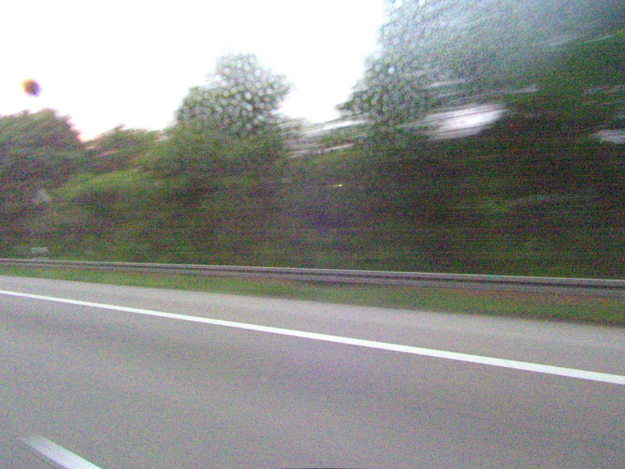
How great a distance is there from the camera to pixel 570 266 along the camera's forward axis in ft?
35.8

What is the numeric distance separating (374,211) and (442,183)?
2669 mm

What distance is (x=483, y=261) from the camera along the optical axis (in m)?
11.5

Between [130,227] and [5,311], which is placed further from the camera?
[130,227]

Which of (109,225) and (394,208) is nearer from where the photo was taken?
(394,208)

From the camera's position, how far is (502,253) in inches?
442

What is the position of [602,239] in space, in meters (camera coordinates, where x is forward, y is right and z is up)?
(10.00, 7.71, -0.14)

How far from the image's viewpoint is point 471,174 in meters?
13.7

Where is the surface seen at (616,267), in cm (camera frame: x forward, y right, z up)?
(986, 798, -84)

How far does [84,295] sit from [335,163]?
9476 mm

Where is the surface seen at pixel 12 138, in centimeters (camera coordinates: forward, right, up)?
(2832, -2161, 662)

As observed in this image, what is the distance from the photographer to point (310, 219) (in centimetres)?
1594

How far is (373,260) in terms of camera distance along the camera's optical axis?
44.0 feet

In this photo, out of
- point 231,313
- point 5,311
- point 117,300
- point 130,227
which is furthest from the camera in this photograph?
point 130,227

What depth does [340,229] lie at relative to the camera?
47.0 feet

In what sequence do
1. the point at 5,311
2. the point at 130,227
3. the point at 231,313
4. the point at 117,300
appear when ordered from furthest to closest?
the point at 130,227 → the point at 117,300 → the point at 5,311 → the point at 231,313

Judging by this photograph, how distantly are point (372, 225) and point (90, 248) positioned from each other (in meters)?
18.9

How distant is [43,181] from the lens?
28.8 m

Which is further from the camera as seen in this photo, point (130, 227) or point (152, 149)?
point (130, 227)

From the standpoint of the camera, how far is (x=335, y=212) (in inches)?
581

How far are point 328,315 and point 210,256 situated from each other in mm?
12234

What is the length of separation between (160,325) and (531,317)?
719 centimetres

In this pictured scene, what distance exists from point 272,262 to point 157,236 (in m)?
8.20
